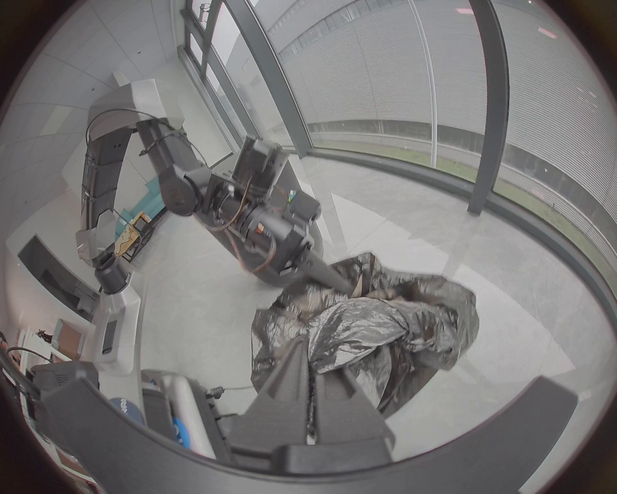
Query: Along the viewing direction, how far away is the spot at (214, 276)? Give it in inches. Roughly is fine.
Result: 37 in.
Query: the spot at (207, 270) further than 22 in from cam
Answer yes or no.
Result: Yes.
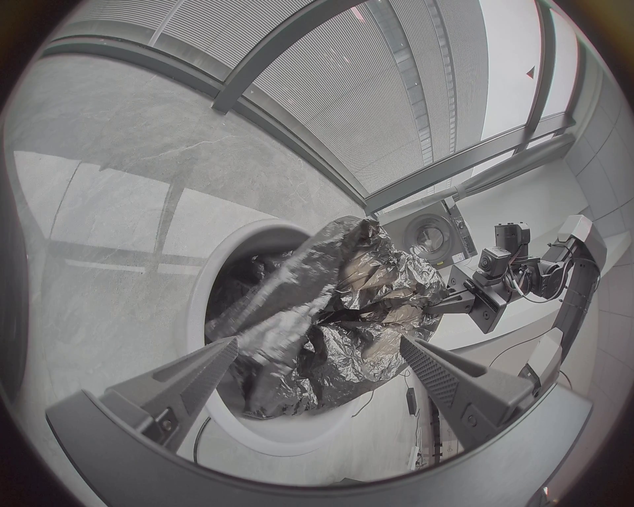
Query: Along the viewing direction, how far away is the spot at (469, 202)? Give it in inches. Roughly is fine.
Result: 51 in.
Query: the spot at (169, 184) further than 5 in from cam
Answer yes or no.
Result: Yes.
